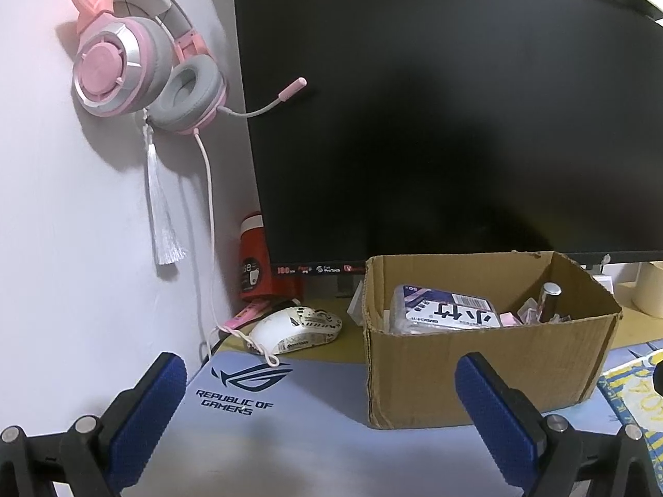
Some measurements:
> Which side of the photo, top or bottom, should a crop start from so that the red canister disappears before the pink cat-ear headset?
bottom
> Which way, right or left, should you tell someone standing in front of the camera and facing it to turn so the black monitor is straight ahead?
left
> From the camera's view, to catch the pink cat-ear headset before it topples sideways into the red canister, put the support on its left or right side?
right
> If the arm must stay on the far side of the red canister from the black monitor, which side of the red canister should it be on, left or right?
left
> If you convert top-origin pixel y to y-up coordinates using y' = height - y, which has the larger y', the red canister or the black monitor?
the black monitor
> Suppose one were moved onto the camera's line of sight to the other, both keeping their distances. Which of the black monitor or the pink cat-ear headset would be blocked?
the black monitor
